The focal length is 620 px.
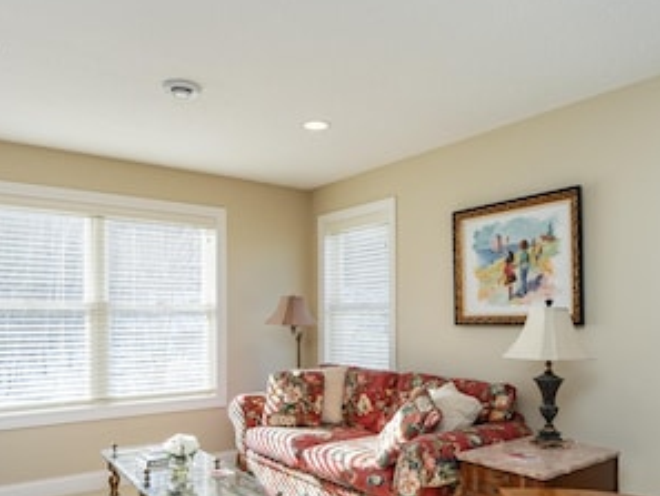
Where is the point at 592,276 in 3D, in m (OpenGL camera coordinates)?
(1.41, -0.16, -3.26)

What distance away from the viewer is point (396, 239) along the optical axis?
457 cm

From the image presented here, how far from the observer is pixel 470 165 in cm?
407

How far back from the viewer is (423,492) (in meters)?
2.83

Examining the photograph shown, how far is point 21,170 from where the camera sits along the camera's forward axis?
4225 millimetres

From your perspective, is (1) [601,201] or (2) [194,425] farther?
(2) [194,425]

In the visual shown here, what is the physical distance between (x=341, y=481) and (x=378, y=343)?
159cm

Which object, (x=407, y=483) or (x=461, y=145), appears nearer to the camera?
(x=407, y=483)

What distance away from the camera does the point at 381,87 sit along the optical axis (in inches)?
127

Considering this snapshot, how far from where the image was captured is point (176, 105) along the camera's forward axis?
347 cm

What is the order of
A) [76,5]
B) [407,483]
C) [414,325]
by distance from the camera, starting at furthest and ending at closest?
[414,325]
[407,483]
[76,5]

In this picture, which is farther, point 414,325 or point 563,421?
point 414,325

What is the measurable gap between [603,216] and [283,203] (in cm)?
286

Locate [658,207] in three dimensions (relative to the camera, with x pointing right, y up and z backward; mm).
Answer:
(1613, 187, -2995)

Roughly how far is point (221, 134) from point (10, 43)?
1416 mm

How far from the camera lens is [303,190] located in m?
5.52

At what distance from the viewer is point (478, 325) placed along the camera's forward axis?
388 cm

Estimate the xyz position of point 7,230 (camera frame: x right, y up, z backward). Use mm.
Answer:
(-2125, 101, -4181)

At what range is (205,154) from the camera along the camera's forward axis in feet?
14.6

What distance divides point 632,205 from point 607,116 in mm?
506

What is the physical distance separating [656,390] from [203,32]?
2641 millimetres

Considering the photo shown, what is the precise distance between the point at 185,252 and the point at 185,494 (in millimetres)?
2363

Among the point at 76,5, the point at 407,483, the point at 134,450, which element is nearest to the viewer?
the point at 76,5
